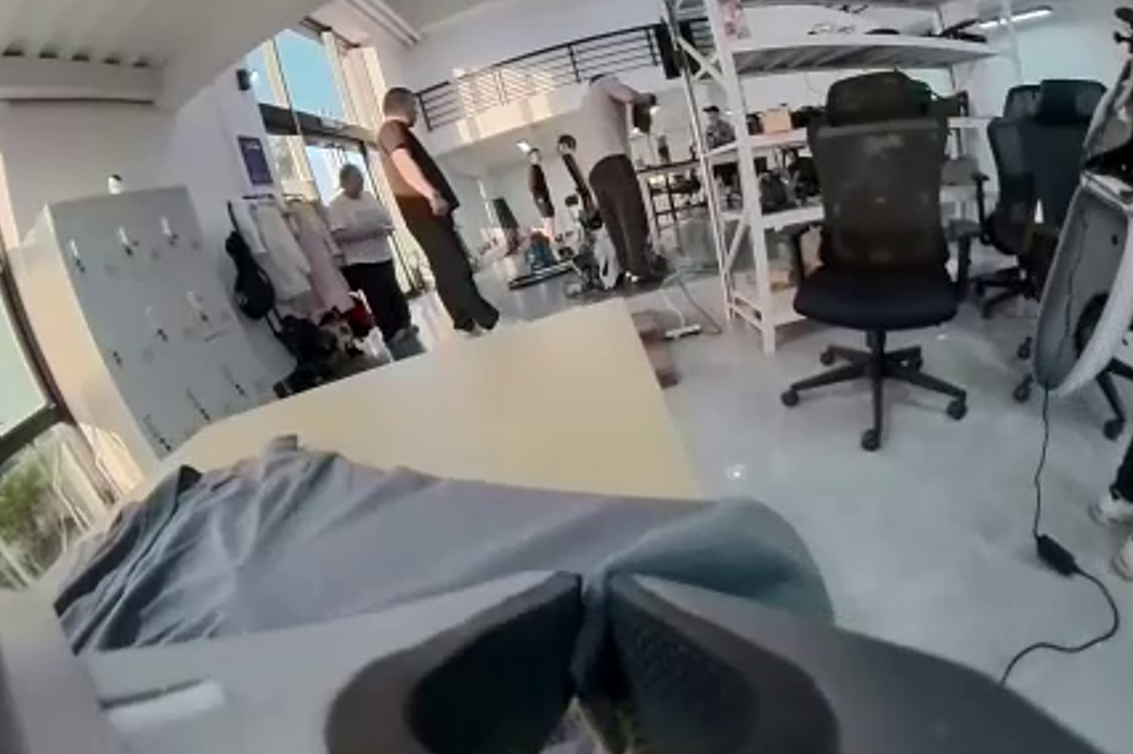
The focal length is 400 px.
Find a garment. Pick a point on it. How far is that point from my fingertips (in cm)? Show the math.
Where the fingertips would meet: at (571, 570), depth ≈ 10.7 cm
Garment: at (619, 192), depth ≈ 229.3 cm
Forward = object depth - fingertip depth = 229.3 - 10.7 = 218.6 cm
Right of the fingertips ≈ 14.9 cm
Down from the fingertips ≈ -120.4 cm
Distance = √(forward² + right² + down²) = √(218.6² + 14.9² + (-120.4)²) = 250.0 cm
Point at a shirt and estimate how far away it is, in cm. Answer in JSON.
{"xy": [394, 136], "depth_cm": 186.0}
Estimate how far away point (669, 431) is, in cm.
28.4
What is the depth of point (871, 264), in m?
1.300
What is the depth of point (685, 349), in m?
2.213
